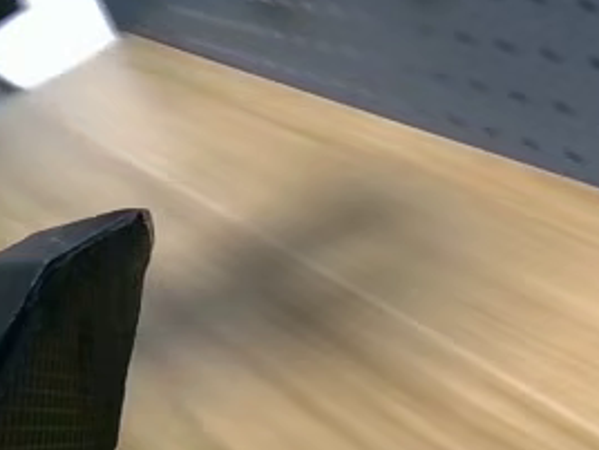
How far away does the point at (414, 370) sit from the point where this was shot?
32.5 centimetres.
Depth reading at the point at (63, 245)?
8.4 centimetres.
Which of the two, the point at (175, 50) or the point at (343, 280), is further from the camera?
The point at (175, 50).
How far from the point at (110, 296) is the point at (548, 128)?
29.9 centimetres.
